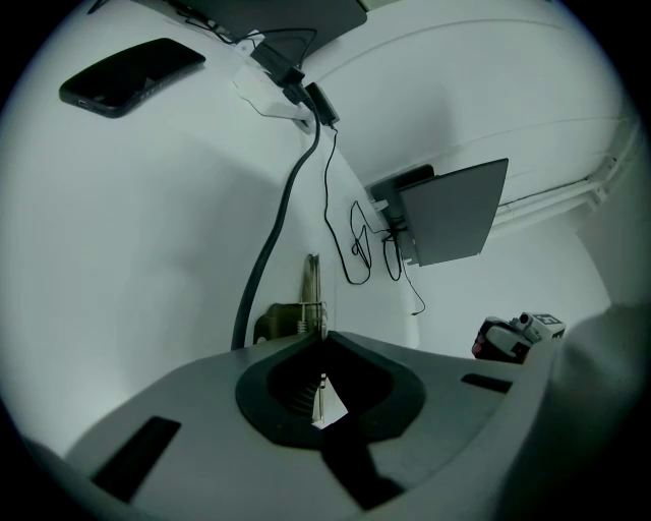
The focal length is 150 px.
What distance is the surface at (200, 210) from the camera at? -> 8.7 centimeters.
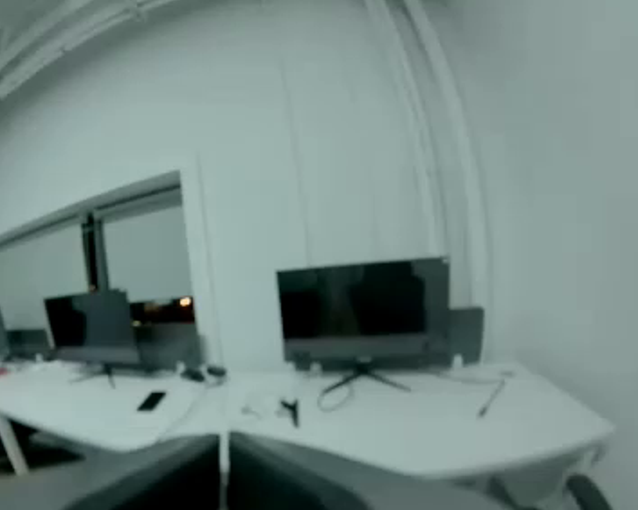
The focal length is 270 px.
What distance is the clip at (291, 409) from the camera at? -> 81.1 centimeters.
